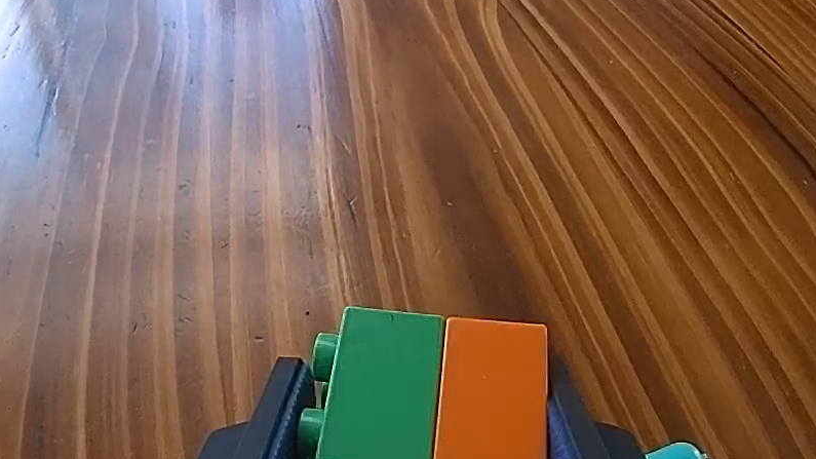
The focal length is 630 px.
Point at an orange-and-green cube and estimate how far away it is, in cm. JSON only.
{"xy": [426, 422], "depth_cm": 10.0}
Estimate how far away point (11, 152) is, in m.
0.219
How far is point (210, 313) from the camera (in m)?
0.175
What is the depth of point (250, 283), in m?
0.184
